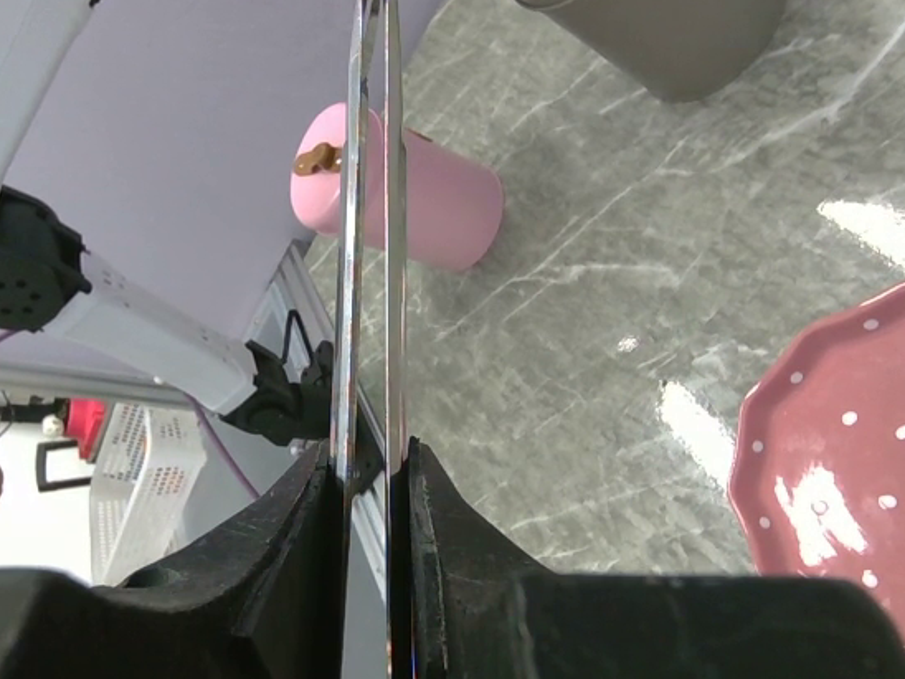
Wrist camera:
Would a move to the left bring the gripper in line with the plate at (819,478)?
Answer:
no
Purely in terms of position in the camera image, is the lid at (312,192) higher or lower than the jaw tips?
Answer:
higher
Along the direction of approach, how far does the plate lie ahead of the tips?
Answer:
4.0 inches
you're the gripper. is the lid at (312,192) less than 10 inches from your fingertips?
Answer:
no
